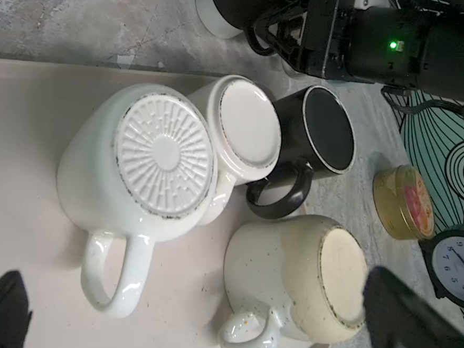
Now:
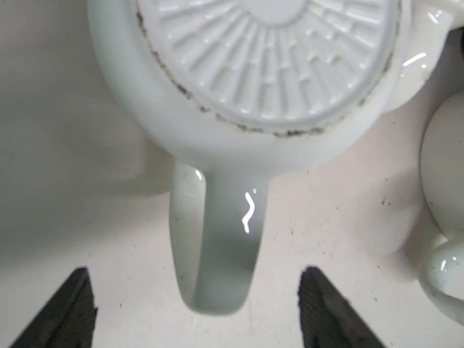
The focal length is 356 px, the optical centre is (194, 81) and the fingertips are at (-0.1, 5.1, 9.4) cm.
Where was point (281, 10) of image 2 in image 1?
[168, 164]
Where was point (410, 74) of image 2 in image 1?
[217, 204]
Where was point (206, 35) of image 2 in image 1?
[139, 170]
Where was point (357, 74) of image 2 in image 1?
[194, 196]
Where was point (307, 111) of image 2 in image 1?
[174, 209]
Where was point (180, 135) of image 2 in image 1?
[124, 212]
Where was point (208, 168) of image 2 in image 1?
[132, 230]
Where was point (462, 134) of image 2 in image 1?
[243, 246]
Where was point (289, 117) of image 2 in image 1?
[167, 210]
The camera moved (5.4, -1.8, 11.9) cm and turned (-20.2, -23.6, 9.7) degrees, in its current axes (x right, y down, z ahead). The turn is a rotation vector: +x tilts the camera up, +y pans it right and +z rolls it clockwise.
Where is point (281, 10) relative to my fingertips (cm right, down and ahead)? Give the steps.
Same point in image 1: (168, 164)
Lens distortion: small
With the camera's turn undone = (168, 164) rotated by (20.2, 23.6, -9.7) degrees = (324, 27)
Disparity in x = 324 − 281 = 43 px
Pixels from centre = 324 − 194 = 130 px
Depth = (focal length × move right − pixels from centre × move ahead) ÷ disparity = (356 × 5.4 − 130 × 11.9) ÷ 43 = (1922.4 − 1547) ÷ 43 = 375.4 ÷ 43 = 8.7 cm
Right of the camera = (x − centre x) × depth ÷ focal length = (281 − 194) × 8.7 ÷ 356 = 2.1 cm
Down from the camera = (y − centre y) × depth ÷ focal length = (10 − 81) × 8.7 ÷ 356 = -1.7 cm
From the fingertips = (right, down, depth) − fingertips = (2.1, -1.7, 8.7) − (-0.1, 5.1, 9.4) = (2.2, -6.8, -0.7) cm
Would closing now pinch that exact spot? no
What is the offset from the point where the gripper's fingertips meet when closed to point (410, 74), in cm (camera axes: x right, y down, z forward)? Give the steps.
Same point in image 1: (217, 204)
Lens distortion: small
With the camera's turn undone = (217, 204) rotated by (20.2, 23.6, -9.7) degrees = (384, 60)
Disparity in x = 384 − 410 = -26 px
Pixels from centre = 384 − 194 = 190 px
Depth = (focal length × move right − pixels from centre × move ahead) ÷ disparity = (356 × 5.4 − 190 × 11.9) ÷ (-26) = (1922.4 − 2261) ÷ (-26) = -338.6 ÷ (-26) = 13.0 cm
Right of the camera = (x − centre x) × depth ÷ focal length = (410 − 194) × 13.0 ÷ 356 = 7.9 cm
Down from the camera = (y − centre y) × depth ÷ focal length = (74 − 81) × 13.0 ÷ 356 = -0.3 cm
From the fingertips = (right, down, depth) − fingertips = (7.9, -0.3, 13.0) − (-0.1, 5.1, 9.4) = (8.0, -5.4, 3.6) cm
Would closing now pinch that exact spot? no
